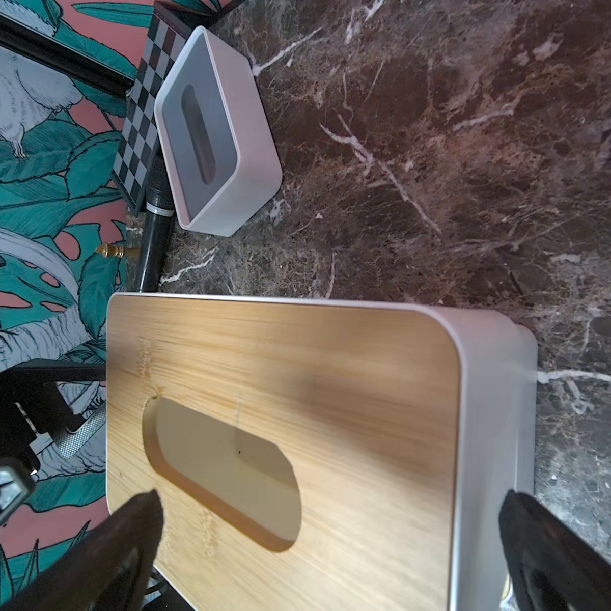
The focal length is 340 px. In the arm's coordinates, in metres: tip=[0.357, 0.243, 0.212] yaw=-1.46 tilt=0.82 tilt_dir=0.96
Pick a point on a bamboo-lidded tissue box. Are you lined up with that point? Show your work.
Bamboo-lidded tissue box: at (327, 431)
Where the gripper would land if it went straight down: (345, 499)
Gap right in the picture ≈ -0.006 m
Gap up in the picture ≈ 0.018 m
Picture right, in the arm's axes = (cos(yaw), sin(yaw)) = (cos(-1.46), sin(-1.46)) = (0.111, -0.994)
Picture up, in the arm's axes = (-sin(yaw), cos(yaw)) = (0.994, 0.111)
Move = gap right × picture right + gap up × picture up = -0.006 × (0.111, -0.994) + 0.018 × (0.994, 0.111) = (0.017, 0.008) m
New position = tip + move = (0.357, 0.243) + (0.017, 0.008) = (0.374, 0.251) m
Distance to move = √(0.017² + 0.008²) = 0.019 m
Lined up (within 0.02 m)? 0.019 < 0.02, so yes
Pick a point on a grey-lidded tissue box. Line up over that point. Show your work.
Grey-lidded tissue box: at (211, 121)
Where the gripper would land if it went straight down: (345, 499)
Gap right in the picture ≈ -0.267 m
Gap up in the picture ≈ 0.255 m
Picture right, in the arm's axes = (cos(yaw), sin(yaw)) = (cos(-1.46), sin(-1.46)) = (0.111, -0.994)
Picture up, in the arm's axes = (-sin(yaw), cos(yaw)) = (0.994, 0.111)
Move = gap right × picture right + gap up × picture up = -0.267 × (0.111, -0.994) + 0.255 × (0.994, 0.111) = (0.224, 0.294) m
New position = tip + move = (0.357, 0.243) + (0.224, 0.294) = (0.581, 0.537) m
Distance to move = √(0.224² + 0.294²) = 0.370 m
Lined up to begin with (within 0.02 m)? 0.370 ≥ 0.02, so no
